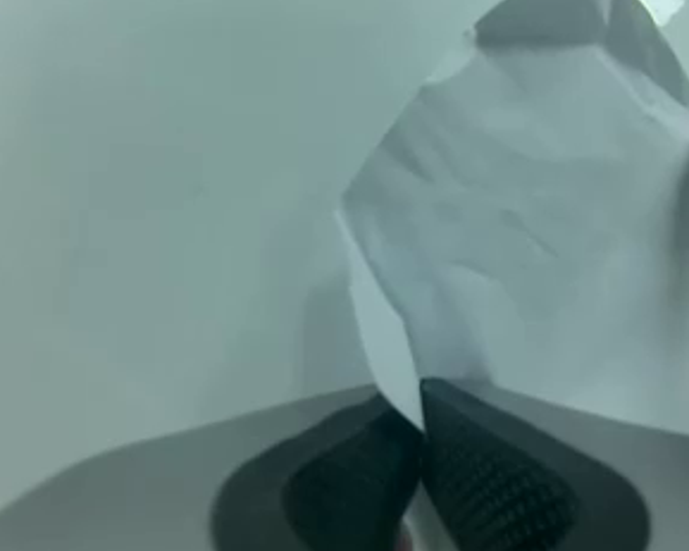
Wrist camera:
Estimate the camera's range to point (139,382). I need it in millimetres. 108
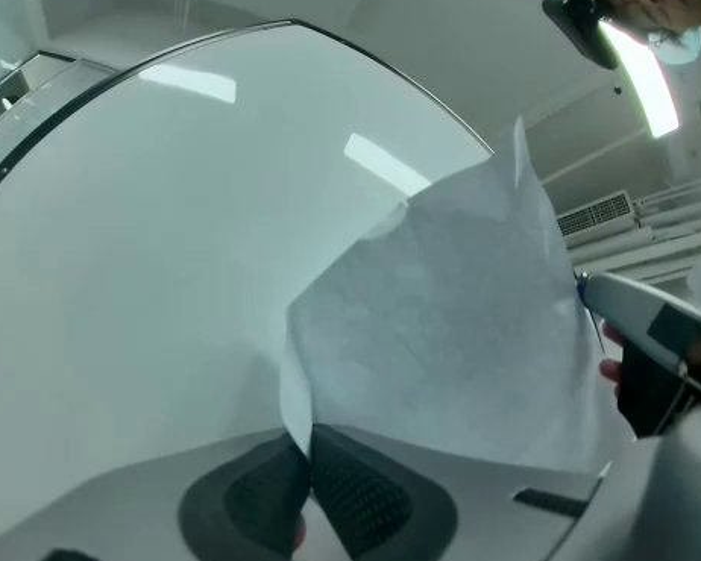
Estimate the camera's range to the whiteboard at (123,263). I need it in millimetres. 75
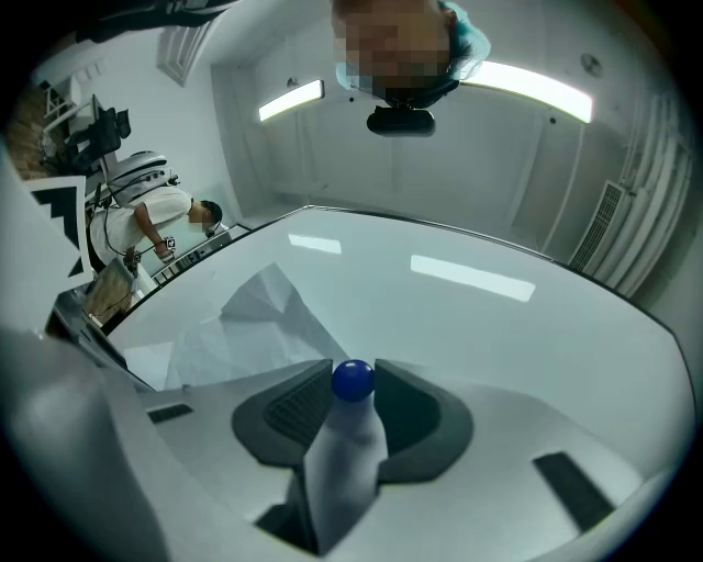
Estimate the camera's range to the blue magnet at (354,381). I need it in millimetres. 100
